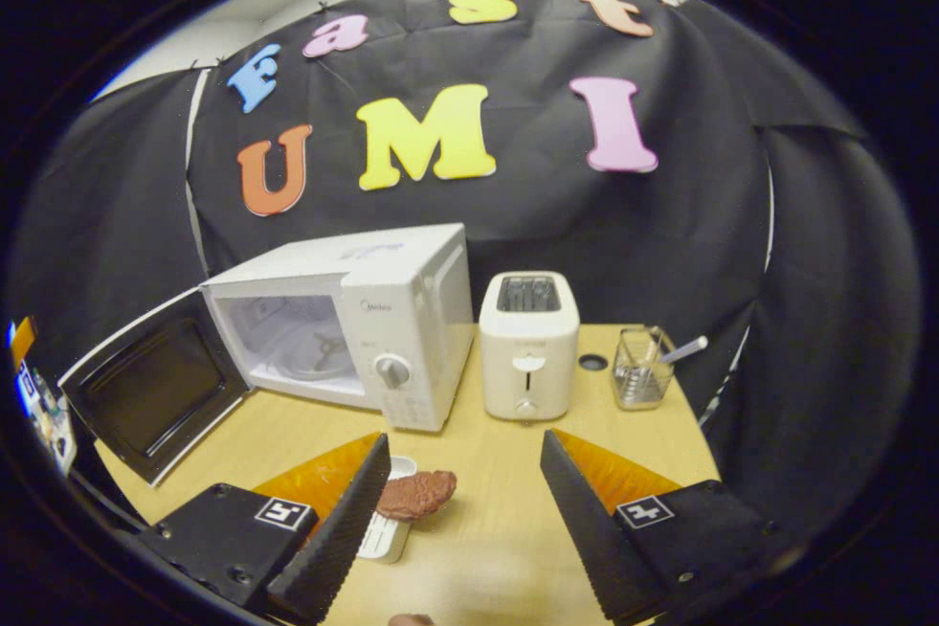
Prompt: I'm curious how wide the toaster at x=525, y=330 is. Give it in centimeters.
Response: 11.9

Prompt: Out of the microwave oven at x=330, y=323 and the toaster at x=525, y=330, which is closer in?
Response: toaster

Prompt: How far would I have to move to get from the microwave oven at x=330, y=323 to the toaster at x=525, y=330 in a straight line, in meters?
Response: 0.481

